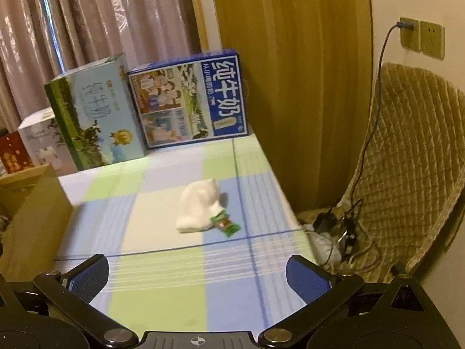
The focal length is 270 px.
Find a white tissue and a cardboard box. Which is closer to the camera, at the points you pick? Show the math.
White tissue: pixel (199, 203), depth ≈ 47.8 cm
Cardboard box: pixel (92, 104), depth ≈ 62.3 cm
Compare the depths: 47.8 < 62.3
Closer: white tissue
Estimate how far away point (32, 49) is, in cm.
127.2
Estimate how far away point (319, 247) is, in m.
0.721
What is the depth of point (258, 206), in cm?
49.5
